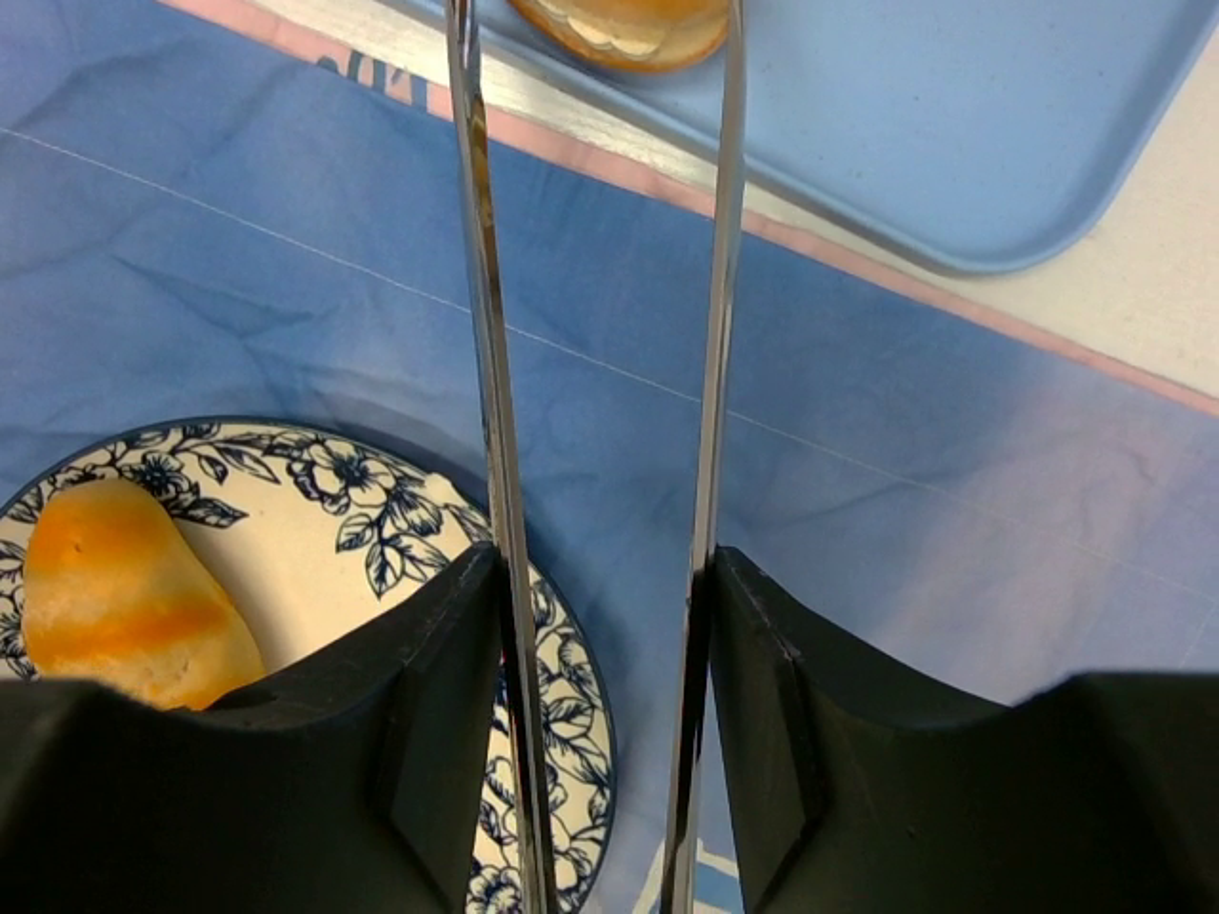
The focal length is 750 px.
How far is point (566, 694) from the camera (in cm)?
22.9
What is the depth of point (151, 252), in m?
0.221
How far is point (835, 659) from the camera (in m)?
0.086
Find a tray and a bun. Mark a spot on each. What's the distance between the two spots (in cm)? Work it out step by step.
Tray: pixel (953, 134), depth ≈ 20.3 cm
Bun: pixel (619, 31), depth ≈ 19.7 cm
Gap across the image ≈ 9.4 cm
Depth gap = 20.3 − 19.7 = 0.6 cm
Distance = √(gap across the image² + depth gap²) = √(9.4² + 0.6²) = 9.4 cm
